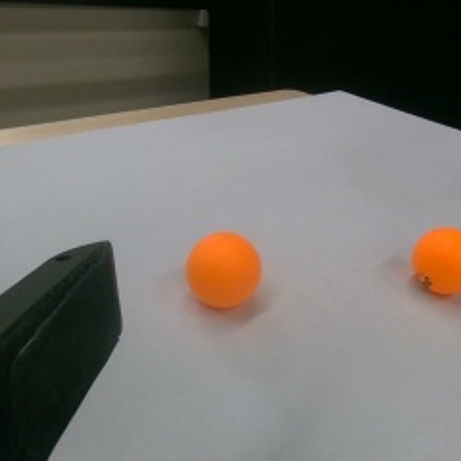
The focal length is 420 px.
Let's figure out how wide the small smooth orange plastic ball at <223, 264> is.
[1] 17 mm
[2] 37 mm
[3] 25 mm
[4] 55 mm
=> [2]
What's the distance to the small smooth orange plastic ball at <223, 264> from the camera position?
[1] 207 mm
[2] 306 mm
=> [1]
